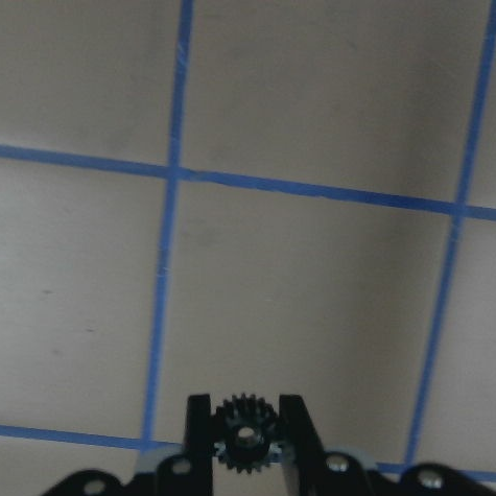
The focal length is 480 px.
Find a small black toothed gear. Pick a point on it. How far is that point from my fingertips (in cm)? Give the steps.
Where the fingertips would meet: at (245, 428), depth ≈ 16.0 cm
Small black toothed gear: at (246, 446), depth ≈ 14.9 cm
Ahead = object depth - fingertip depth = 14.9 - 16.0 = -1.1 cm
Right of the fingertips ≈ 0.0 cm
Down from the fingertips ≈ 0.2 cm
Total distance = sqrt(ahead^2 + right^2 + down^2) = sqrt((-1.1)^2 + 0.0^2 + 0.2^2) = 1.1 cm
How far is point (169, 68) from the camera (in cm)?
37.5
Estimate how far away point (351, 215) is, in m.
0.400
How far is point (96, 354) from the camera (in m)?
0.415
